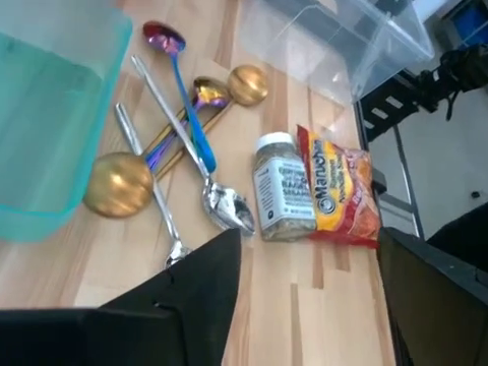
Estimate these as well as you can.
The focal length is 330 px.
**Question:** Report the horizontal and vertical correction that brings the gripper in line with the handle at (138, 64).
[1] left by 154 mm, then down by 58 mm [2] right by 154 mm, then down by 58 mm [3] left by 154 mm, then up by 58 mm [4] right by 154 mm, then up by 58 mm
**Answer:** 3

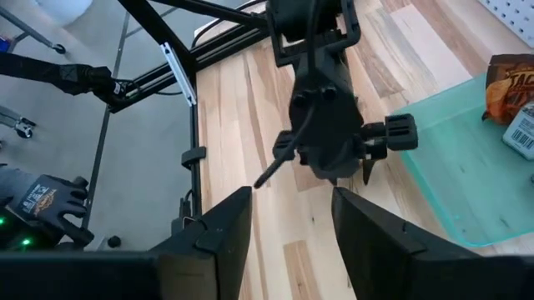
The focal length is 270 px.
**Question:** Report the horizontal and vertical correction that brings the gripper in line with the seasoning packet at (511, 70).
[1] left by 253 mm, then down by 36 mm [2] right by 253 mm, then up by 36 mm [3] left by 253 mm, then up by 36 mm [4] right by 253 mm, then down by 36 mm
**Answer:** 2

